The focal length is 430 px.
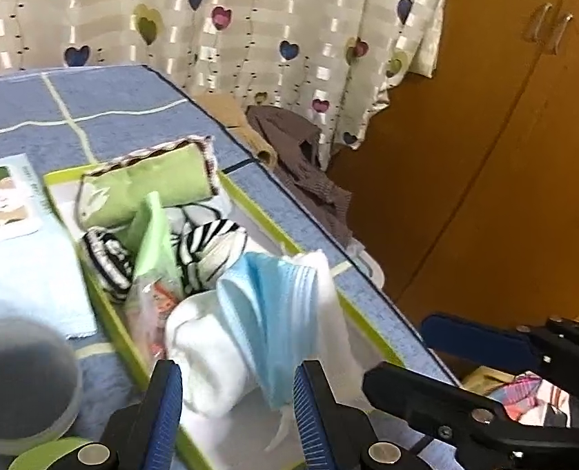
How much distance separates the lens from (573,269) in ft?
2.608

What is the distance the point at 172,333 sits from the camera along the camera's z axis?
22.3 centimetres

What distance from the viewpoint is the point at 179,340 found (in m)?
0.218

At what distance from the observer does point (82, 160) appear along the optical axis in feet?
1.249

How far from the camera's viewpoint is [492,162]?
900mm

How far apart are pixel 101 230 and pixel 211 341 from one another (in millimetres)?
134

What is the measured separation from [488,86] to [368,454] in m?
0.984

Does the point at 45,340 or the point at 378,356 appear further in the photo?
the point at 378,356

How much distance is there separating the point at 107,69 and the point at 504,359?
62.7 cm

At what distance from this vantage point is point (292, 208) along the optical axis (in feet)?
1.362

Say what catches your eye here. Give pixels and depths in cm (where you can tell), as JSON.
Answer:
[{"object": "green folded cloth", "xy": [150, 185]}, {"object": "translucent plastic cup", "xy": [8, 389], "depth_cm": 15.0}]

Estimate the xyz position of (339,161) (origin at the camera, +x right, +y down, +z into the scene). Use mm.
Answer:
(147, -211, 1205)

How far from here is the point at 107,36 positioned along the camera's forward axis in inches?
24.49

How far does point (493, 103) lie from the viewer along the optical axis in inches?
34.08

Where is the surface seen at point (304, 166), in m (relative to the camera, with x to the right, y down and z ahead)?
(0.036, -0.157, 0.968)

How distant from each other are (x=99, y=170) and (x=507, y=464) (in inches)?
13.23

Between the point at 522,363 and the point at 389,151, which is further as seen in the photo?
the point at 389,151

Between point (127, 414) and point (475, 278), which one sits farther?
point (475, 278)
